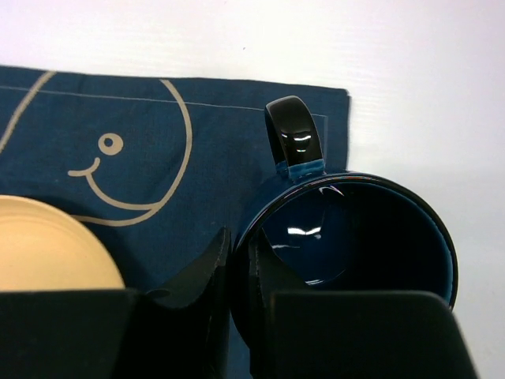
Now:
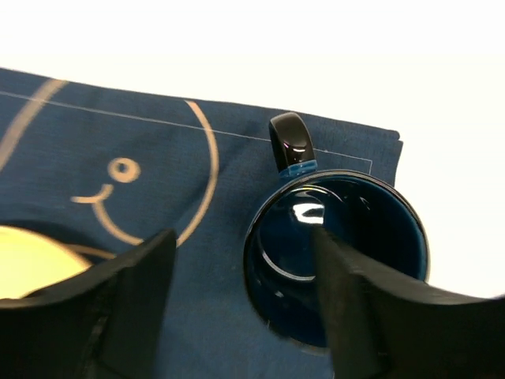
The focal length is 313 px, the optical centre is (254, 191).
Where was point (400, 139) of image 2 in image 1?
[348, 94]
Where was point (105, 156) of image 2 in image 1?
[93, 133]
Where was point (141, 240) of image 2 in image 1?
[129, 204]
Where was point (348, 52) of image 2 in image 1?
[296, 27]
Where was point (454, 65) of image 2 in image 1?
[388, 29]
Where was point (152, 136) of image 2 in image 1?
[133, 112]
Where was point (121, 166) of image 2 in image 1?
[107, 140]
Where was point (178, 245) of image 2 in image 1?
[161, 206]
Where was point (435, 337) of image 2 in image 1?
on the gripper
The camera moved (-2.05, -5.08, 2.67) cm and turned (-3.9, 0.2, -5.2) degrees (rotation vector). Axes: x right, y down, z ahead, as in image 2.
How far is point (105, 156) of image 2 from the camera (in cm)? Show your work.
In image 1: (93, 133)
Lens distortion: small
Corrected for the turn = (93, 133) rotated by (3.9, -0.2, 5.2) degrees = (96, 96)
Shift in y = 96 - 156 = -60 px
Pixels from centre = 96 - 191 = -95 px
Depth = (focal length · move down - pixels from centre · move ahead) / shift = (313 · (-5.08) - (-95) · 2.67) / (-60) = (-1590.04 - (-253.65)) / (-60) = -1336.39 / (-60) = 22.3 cm
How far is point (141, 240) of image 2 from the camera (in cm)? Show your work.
In image 1: (129, 204)
Lens distortion: small
Corrected for the turn = (129, 204) rotated by (3.9, -0.2, 5.2) degrees = (128, 171)
Shift in y = 171 - 240 = -69 px
Pixels from centre = 171 - 191 = -20 px
Depth = (focal length · move down - pixels from centre · move ahead) / shift = (313 · (-5.08) - (-20) · 2.67) / (-69) = (-1590.04 - (-53.4)) / (-69) = -1536.64 / (-69) = 22.3 cm
